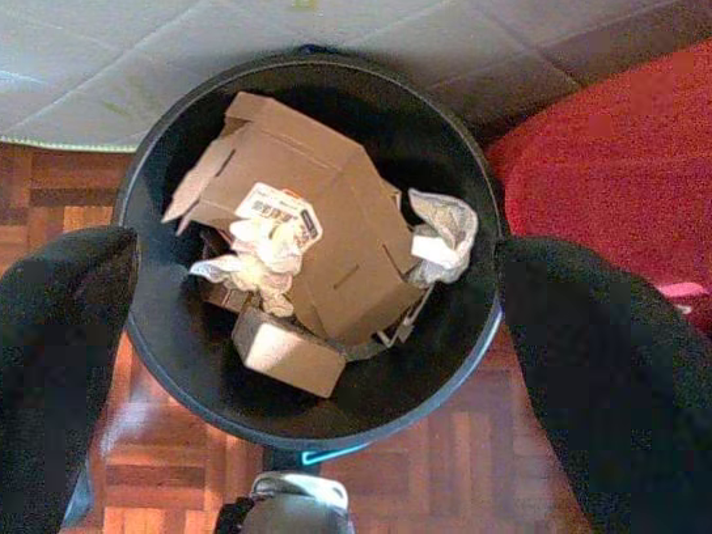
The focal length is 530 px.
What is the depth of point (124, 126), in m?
0.58
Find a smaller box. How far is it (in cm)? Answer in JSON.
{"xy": [284, 351], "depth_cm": 45.9}
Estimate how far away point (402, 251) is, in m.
0.45
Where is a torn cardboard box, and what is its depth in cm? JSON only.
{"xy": [317, 220], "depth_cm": 50.7}
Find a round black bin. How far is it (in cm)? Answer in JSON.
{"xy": [159, 337], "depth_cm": 41.3}
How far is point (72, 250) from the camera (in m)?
0.08
